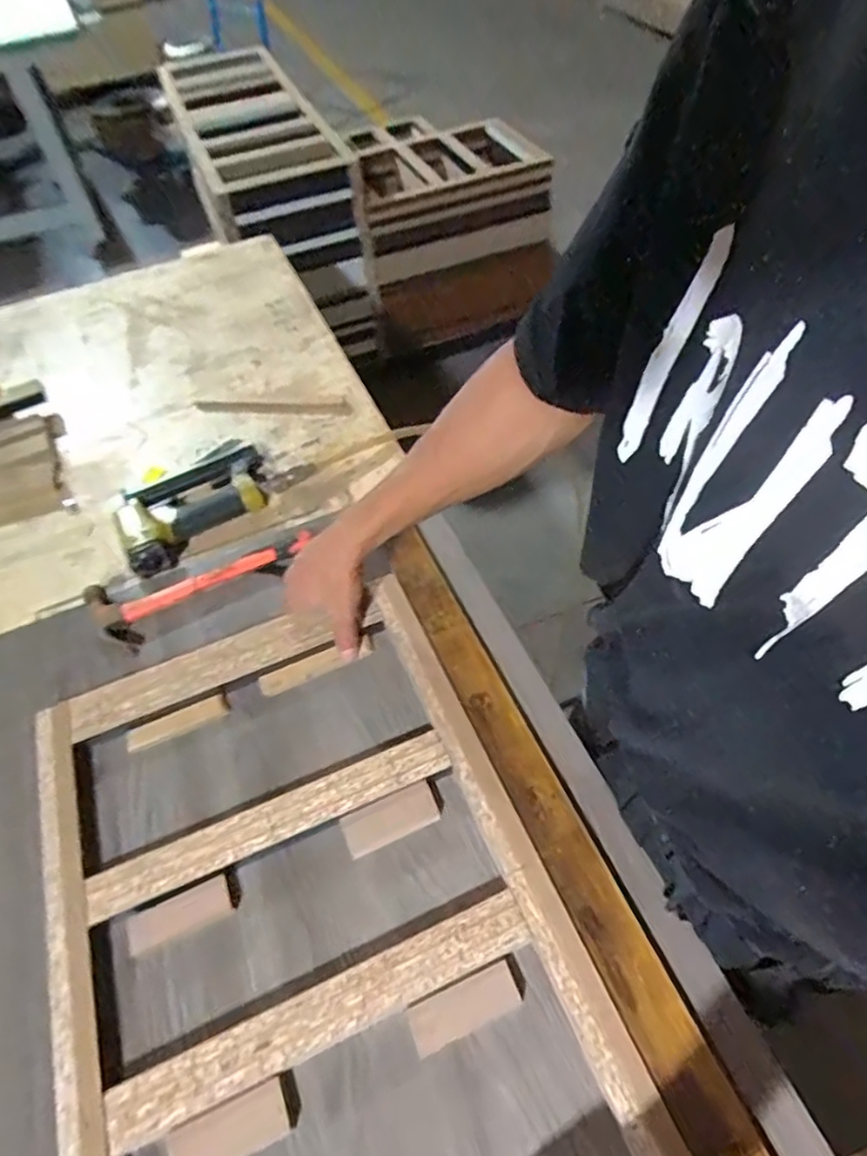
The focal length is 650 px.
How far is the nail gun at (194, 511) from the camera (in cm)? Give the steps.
Edges: (123, 552), (270, 480)
Real span parallel to the image plane ≈ 20.6 cm
Apparent span = √((270 - 123)² + (552 - 480)²) = 164 px
Distance from the camera = focal length × real span / apparent span = 650 × 20.6 / 164 = 81.6 cm
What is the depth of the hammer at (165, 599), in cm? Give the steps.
Edges: (83, 599), (312, 538)
Real span parallel to the image plane ≈ 26.7 cm
Apparent span = √((312 - 83)² + (599 - 538)²) = 237 px
Distance from the camera = focal length × real span / apparent span = 650 × 26.7 / 237 = 73.2 cm
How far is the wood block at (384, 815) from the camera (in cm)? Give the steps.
Edges: (344, 840), (439, 796)
Real span parallel to the image plane ≈ 8.9 cm
Apparent span = √((439 - 344)² + (840 - 796)²) = 105 px
Distance from the camera = focal length × real span / apparent span = 650 × 8.9 / 105 = 55.1 cm
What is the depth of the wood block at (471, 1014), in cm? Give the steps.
Edges: (411, 1036), (523, 978)
Real span parallel to the image plane ≈ 9.1 cm
Apparent span = √((523 - 411)² + (1036 - 978)²) = 126 px
Distance from the camera = focal length × real span / apparent span = 650 × 9.1 / 126 = 46.9 cm
